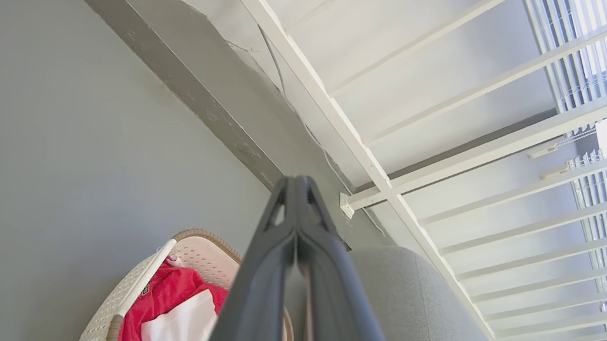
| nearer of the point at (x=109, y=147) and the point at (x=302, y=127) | the point at (x=109, y=147) |
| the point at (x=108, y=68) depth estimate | 576 mm |
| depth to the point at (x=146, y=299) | 409 mm |
